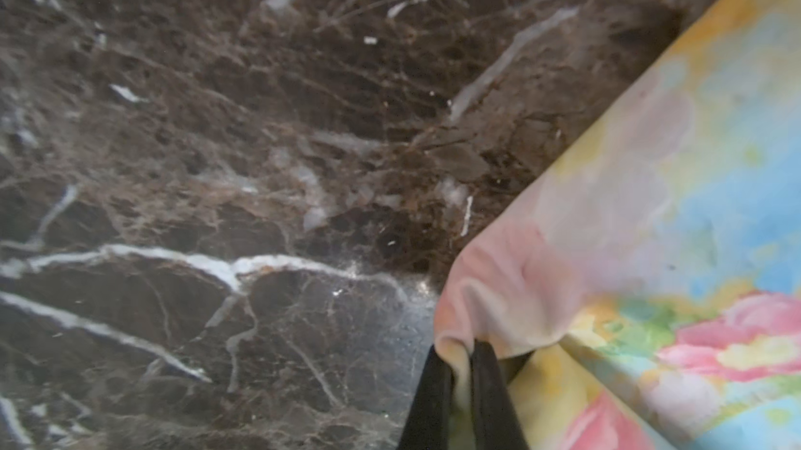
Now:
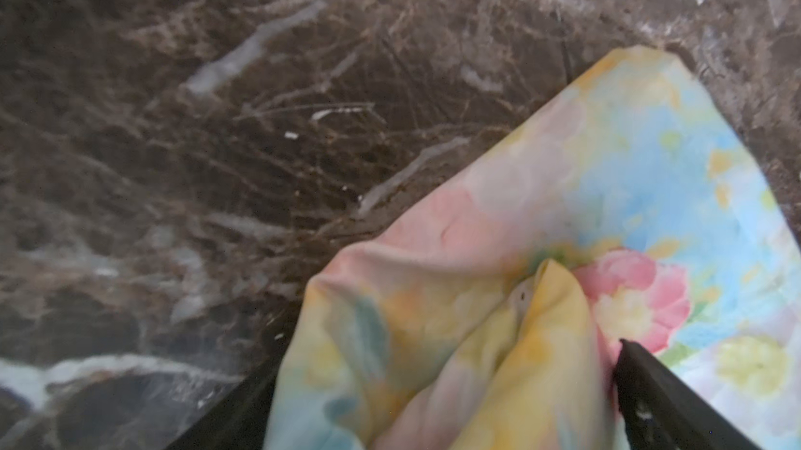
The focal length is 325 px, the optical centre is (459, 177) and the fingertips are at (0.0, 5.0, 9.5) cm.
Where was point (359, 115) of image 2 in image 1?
[438, 2]
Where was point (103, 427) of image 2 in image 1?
[278, 306]
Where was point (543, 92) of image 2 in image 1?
out of view
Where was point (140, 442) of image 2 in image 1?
[304, 318]
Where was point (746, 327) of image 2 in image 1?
out of view
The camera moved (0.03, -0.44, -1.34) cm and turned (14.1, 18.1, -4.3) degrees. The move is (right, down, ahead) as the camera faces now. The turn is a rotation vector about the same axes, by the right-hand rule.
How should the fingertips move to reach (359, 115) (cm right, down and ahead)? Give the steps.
Match in image 1: (438, 2)
Lens distortion: small, but non-square pixels can throw off triangulation
Depth by eye ≈ 9.8 cm
Right of the camera = (x - centre x) · depth / focal length = (359 - 459) · 9.8 / 325 = -3.0 cm
Down from the camera = (y - centre y) · depth / focal length = (115 - 177) · 9.8 / 325 = -1.9 cm
Offset = (right, down, depth) - fingertips = (-3.0, -1.9, 9.8) - (0.0, 5.0, 9.5) = (-3.0, -6.9, 0.3) cm
Between the fingers? no
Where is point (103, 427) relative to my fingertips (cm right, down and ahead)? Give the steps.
Match in image 1: (278, 306)
Lens distortion: small
With the camera's turn undone = (278, 306) rotated by (-14.1, -18.1, 4.3) degrees = (33, 450)
Parallax in x = 33 - 103 = -70 px
Pixels from centre = 33 - 459 = -426 px
Depth = (focal length · move right - pixels from centre · move ahead) / parallax = (325 · 0.03 - (-426) · (-1.34)) / (-70) = (9.75 - 570.84) / (-70) = -561.09 / (-70) = 8.0 cm
Right of the camera ≈ -8.8 cm
Down from the camera ≈ 5.8 cm
Offset = (right, down, depth) - fingertips = (-8.8, 5.8, 8.0) - (0.0, 5.0, 9.5) = (-8.8, 0.8, -1.5) cm
Between the fingers? no
